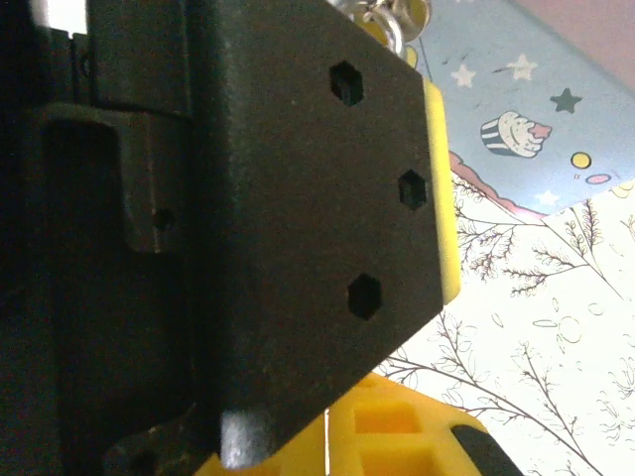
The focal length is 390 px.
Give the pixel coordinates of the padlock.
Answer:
(390, 14)

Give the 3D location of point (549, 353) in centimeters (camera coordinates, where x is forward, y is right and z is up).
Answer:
(12.7, 7.6, -3.8)

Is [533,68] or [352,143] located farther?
[533,68]

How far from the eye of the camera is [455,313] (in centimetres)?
12.4

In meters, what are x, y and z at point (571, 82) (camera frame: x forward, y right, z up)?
(0.090, 0.059, 0.036)

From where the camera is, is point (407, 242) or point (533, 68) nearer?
point (407, 242)

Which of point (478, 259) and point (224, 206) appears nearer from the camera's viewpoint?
point (224, 206)

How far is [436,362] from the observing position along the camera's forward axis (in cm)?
11.9

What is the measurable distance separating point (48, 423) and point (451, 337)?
11.1 cm

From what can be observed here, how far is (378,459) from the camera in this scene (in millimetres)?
58

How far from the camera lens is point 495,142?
0.117 meters

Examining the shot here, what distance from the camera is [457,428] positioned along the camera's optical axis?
0.205ft

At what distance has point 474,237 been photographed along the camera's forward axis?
133mm

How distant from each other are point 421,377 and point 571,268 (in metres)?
0.071

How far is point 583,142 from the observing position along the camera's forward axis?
100mm

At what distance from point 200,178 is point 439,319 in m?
0.101

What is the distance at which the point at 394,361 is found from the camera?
116mm

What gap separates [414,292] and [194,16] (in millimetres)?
43
